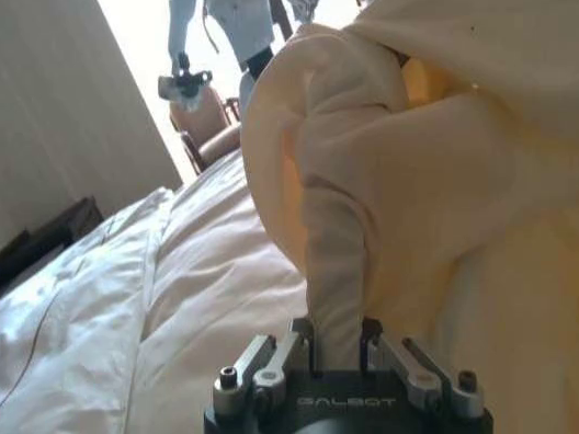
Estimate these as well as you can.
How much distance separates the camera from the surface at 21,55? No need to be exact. 275 centimetres
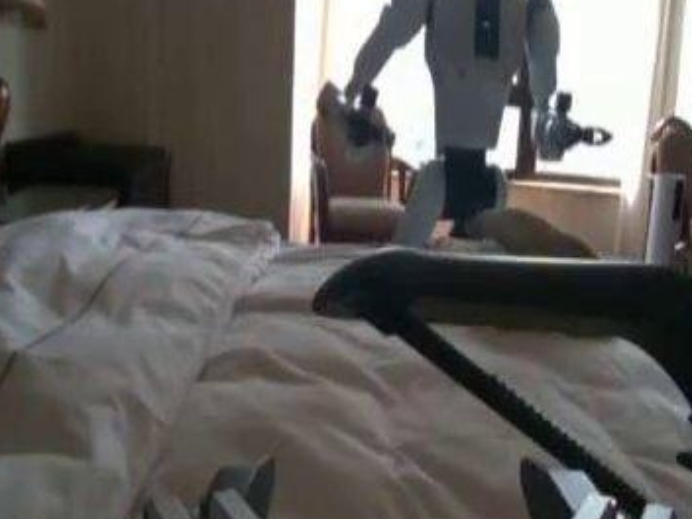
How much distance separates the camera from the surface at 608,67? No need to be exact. 470 centimetres
